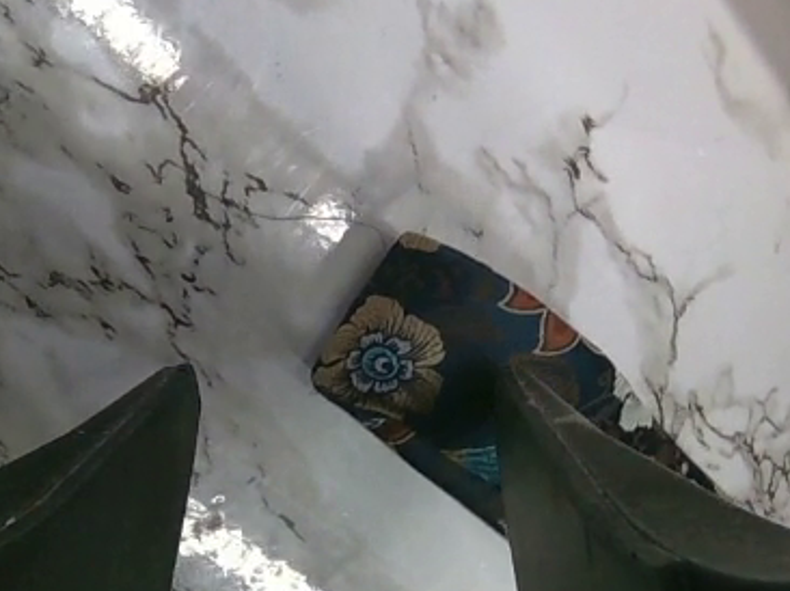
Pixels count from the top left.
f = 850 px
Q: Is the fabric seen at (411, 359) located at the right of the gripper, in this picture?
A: Yes.
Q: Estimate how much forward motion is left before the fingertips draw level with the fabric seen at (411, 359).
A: 1.2 centimeters.
